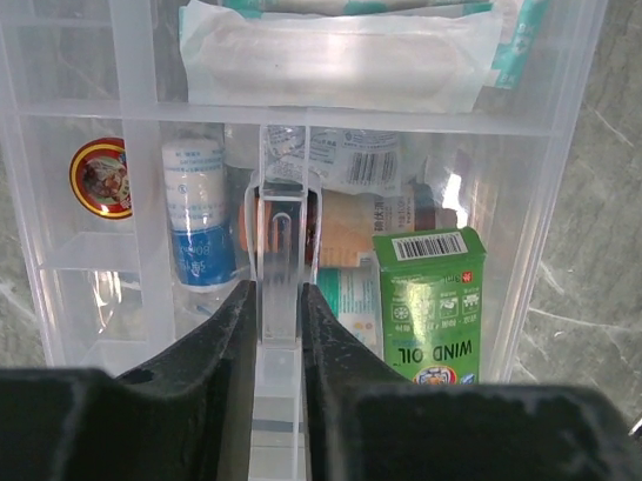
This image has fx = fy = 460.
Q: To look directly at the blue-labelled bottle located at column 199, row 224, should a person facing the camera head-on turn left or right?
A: right
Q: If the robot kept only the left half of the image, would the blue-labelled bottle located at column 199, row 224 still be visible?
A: yes
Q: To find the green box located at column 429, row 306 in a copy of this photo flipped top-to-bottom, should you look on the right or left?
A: right
